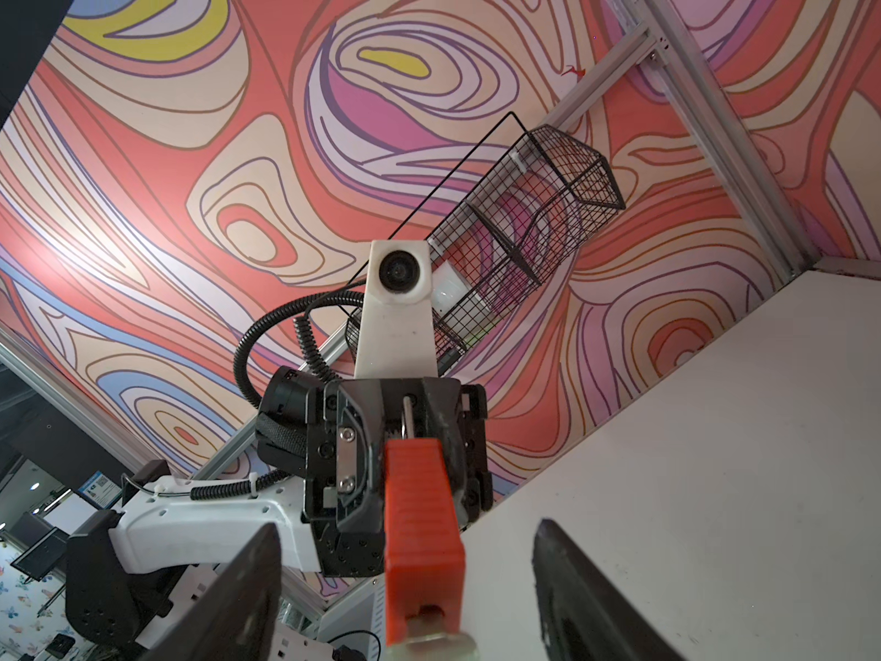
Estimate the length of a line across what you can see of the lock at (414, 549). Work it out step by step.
True span: about 2.0 cm
Opposite edges: (386, 550), (464, 549)
Span in the image = sqrt((464 - 386)^2 + (550 - 549)^2) = 78 px
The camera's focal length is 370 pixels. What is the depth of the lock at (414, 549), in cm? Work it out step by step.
Depth = focal length * true span / span in the image = 370 * 2.0 / 78 = 9.5 cm
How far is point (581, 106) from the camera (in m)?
0.49
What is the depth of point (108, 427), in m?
0.68
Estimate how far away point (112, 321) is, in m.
0.64
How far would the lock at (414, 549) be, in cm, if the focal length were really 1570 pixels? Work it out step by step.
Depth = focal length * true span / span in the image = 1570 * 2.0 / 78 = 40.3 cm
